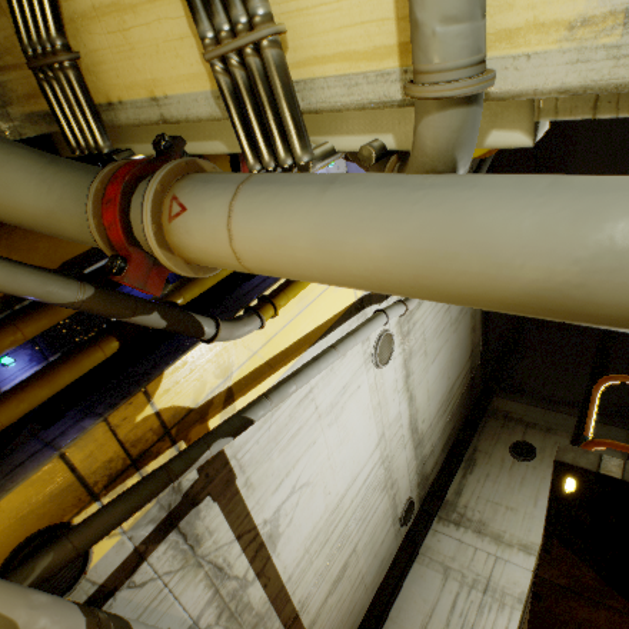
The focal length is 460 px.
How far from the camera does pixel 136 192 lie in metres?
2.61

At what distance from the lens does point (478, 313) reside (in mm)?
14690

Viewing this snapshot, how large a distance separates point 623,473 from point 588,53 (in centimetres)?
344

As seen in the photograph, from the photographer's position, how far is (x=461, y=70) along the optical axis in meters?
1.56

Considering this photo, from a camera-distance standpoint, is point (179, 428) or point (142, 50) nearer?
point (142, 50)

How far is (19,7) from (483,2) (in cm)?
274

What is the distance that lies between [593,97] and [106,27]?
8.37 feet

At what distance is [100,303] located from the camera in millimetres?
3946

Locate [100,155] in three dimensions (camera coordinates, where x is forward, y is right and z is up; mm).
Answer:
(3338, -1446, 1076)

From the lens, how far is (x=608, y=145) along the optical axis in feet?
83.3

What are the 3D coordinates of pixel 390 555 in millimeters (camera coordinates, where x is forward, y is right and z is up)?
(11791, 2085, -6511)

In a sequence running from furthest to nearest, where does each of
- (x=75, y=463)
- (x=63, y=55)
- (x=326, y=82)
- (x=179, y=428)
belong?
1. (x=179, y=428)
2. (x=75, y=463)
3. (x=63, y=55)
4. (x=326, y=82)

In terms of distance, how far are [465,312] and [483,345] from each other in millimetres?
3157

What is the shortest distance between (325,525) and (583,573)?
200 inches

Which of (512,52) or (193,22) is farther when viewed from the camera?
(193,22)

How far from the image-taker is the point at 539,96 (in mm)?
1669

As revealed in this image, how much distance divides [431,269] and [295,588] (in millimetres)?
8195

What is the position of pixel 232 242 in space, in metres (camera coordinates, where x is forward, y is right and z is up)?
(2.21, -0.38, 0.33)

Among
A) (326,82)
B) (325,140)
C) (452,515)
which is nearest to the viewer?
(326,82)

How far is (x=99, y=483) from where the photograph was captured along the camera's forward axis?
4.62 metres

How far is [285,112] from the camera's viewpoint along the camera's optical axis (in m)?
2.17

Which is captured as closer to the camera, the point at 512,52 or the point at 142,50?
the point at 512,52

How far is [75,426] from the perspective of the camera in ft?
14.8
